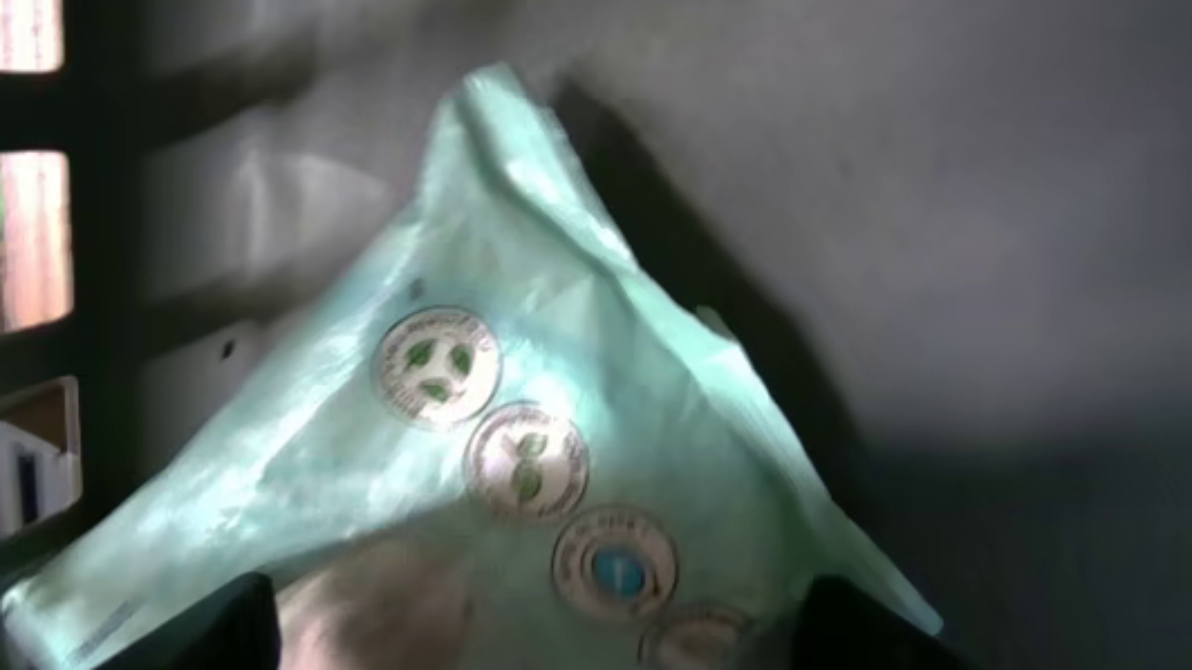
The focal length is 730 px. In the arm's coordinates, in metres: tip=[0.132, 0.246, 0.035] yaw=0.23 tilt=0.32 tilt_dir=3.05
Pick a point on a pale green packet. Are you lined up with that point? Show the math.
Pale green packet: at (505, 422)
Where the gripper would land: (524, 616)
Offset right in the image ≈ -0.003 m
Offset up in the image ≈ 0.028 m
Image right, in the arm's axes = (cos(yaw), sin(yaw)) = (cos(0.23), sin(0.23)) = (0.974, 0.228)
Image up, in the arm's axes = (-sin(yaw), cos(yaw)) = (-0.228, 0.974)
Move = offset right * image right + offset up * image up = -0.003 * (0.974, 0.228) + 0.028 * (-0.228, 0.974) = (-0.009, 0.027) m
Target = tip + move = (0.132, 0.246) + (-0.009, 0.027) = (0.123, 0.273) m
Distance to move = sqrt((-0.009)^2 + 0.027^2) = 0.028 m
Lined up (within 0.02 m)? 0.028 >= 0.02, so no
